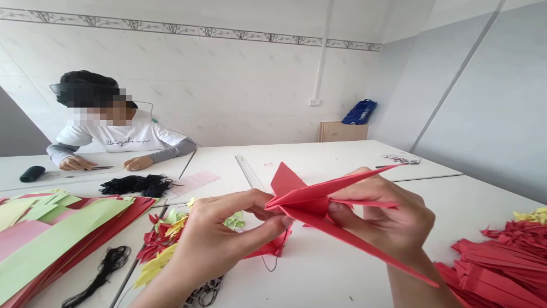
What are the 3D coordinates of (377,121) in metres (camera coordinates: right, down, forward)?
(1.217, -0.492, 2.013)

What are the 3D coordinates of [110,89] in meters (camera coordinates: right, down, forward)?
(-0.686, -0.357, 0.788)

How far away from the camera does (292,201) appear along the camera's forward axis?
127 millimetres

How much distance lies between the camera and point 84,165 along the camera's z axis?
0.775m

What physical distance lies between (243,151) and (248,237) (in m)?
0.898

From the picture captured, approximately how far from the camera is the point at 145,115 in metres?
0.934

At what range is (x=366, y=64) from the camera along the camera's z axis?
1879mm

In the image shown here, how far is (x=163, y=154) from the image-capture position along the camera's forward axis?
34.95 inches

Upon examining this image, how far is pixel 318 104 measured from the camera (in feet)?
6.914

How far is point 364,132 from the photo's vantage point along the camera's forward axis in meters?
2.201

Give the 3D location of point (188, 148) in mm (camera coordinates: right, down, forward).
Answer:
(-485, -42, 1020)

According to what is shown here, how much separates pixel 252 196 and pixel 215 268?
0.262ft

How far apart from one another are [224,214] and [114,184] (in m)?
0.693

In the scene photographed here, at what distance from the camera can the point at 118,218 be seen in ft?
1.565

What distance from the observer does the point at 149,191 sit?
576 mm
